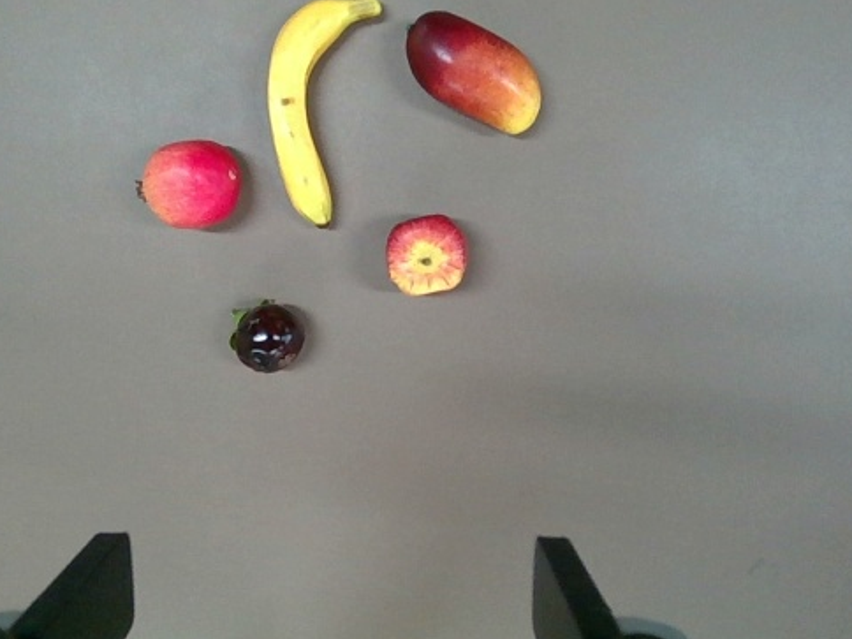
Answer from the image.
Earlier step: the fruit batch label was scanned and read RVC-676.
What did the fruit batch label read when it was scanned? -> RVC-676
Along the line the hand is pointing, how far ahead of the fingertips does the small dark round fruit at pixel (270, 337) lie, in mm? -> About 419 mm.
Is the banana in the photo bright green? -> No, it's yellow.
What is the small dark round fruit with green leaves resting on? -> It is resting on the plain gray surface.
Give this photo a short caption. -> Assorted fruit on a gray surface
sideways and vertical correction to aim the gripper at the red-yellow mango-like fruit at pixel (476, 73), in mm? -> 87 mm right, then 214 mm up.
